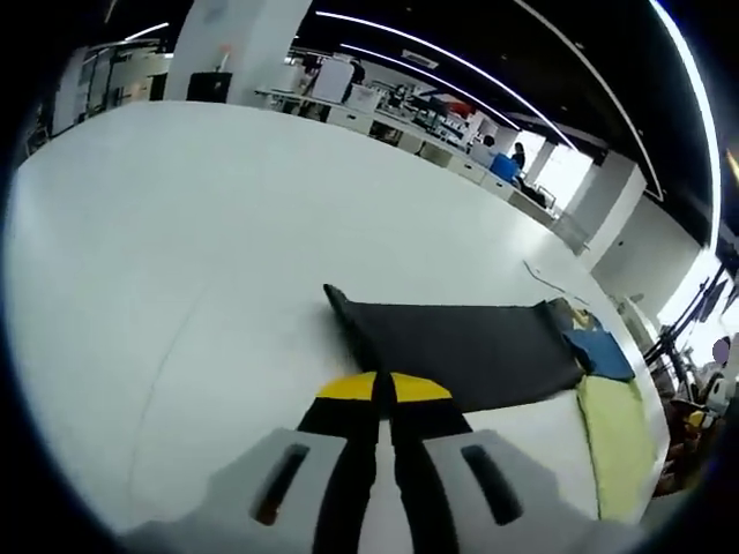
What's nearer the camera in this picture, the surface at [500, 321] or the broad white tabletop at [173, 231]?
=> the broad white tabletop at [173, 231]
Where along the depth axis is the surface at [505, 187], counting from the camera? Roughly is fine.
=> 2.17 m
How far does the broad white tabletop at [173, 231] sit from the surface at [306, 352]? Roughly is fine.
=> 0.17 m
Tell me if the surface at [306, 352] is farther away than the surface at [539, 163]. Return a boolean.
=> false
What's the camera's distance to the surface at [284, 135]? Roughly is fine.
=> 0.49 m
